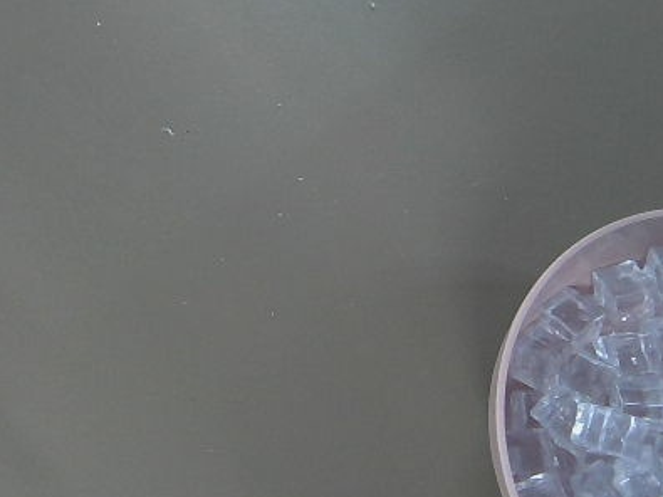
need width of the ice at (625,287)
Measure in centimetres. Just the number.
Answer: 2.8
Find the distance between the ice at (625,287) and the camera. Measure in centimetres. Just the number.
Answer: 38.7
